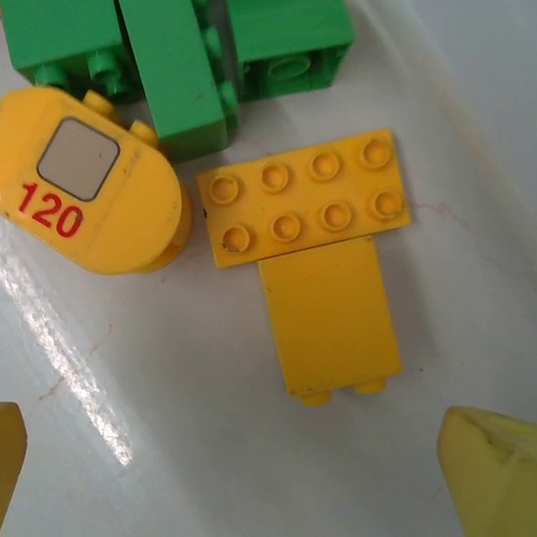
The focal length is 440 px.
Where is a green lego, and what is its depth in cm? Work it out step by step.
Position in the image: (292, 44)
Opposite edges: (236, 50), (353, 33)
Span in pixels = √((353 − 236)² + (50 − 33)²) = 118 px
Real span ≈ 3.2 cm
Depth = focal length × real span ÷ span in pixels = 440 × 3.2 ÷ 118 = 11.9 cm
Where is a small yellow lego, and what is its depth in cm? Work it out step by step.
Position in the image: (86, 184)
Opposite edges: (45, 241), (119, 124)
Span in pixels = √((119 − 45)² + (241 − 124)²) = 138 px
Real span ≈ 3.8 cm
Depth = focal length × real span ÷ span in pixels = 440 × 3.8 ÷ 138 = 12.1 cm
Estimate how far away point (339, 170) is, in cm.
14.0
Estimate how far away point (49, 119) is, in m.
0.121
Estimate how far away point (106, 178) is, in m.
0.121
